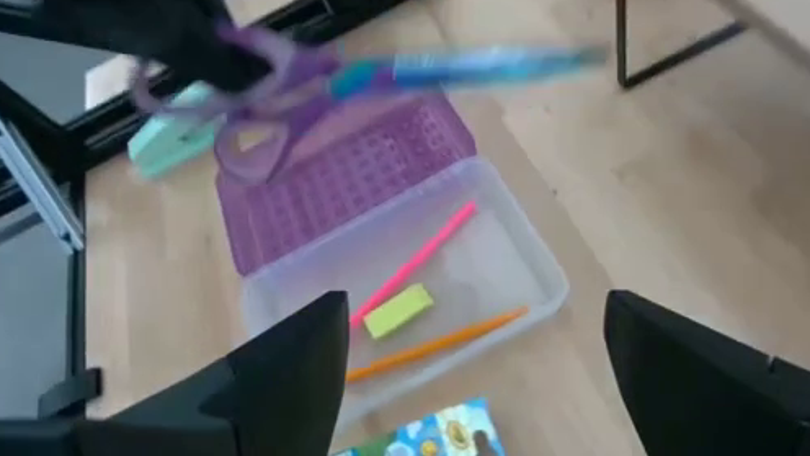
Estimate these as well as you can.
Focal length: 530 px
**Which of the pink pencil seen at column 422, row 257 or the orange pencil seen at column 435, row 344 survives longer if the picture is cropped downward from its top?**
the orange pencil

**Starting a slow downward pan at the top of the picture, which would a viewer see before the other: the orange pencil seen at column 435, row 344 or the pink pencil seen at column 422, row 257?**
the pink pencil

